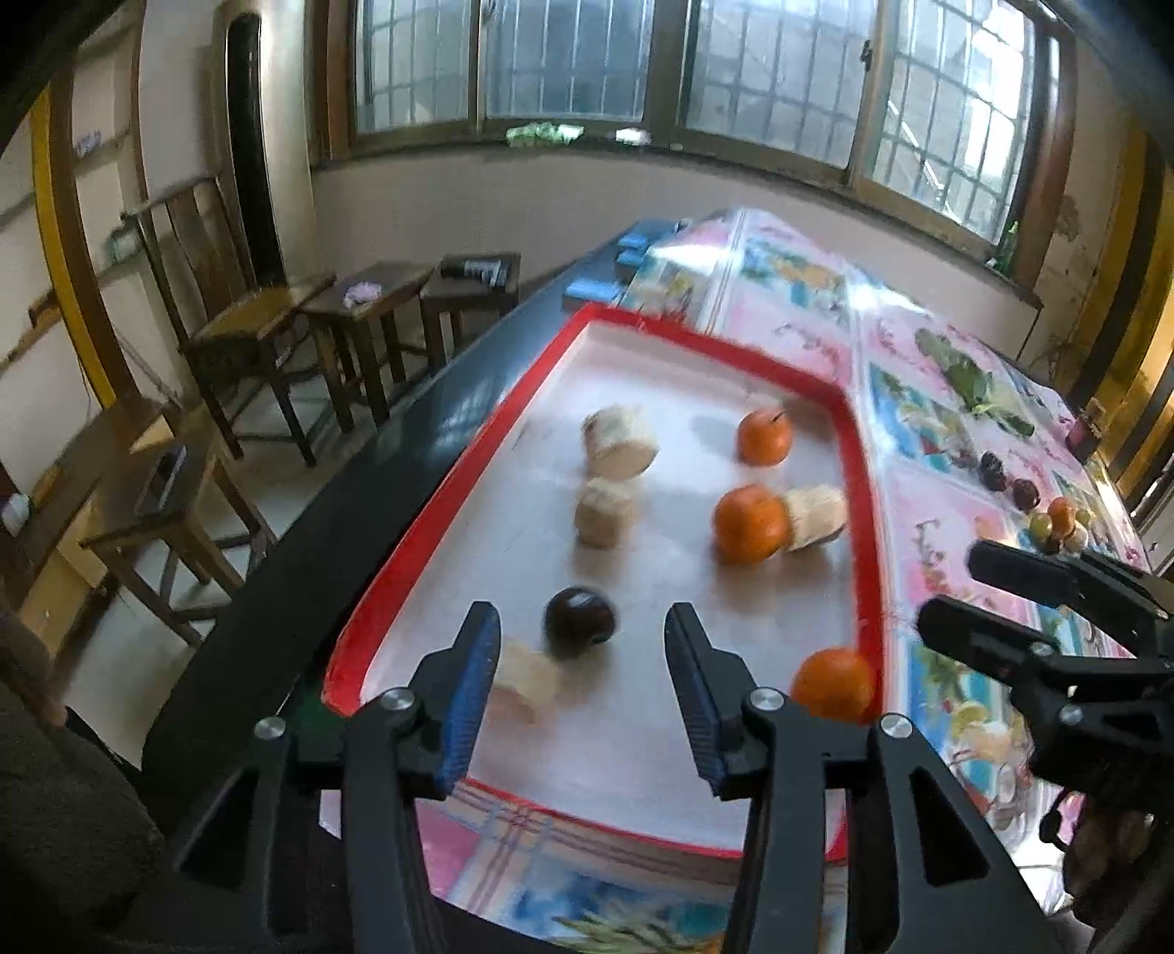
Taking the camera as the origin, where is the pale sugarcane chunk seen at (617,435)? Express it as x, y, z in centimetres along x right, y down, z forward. (1.6, -2.9, 21.1)
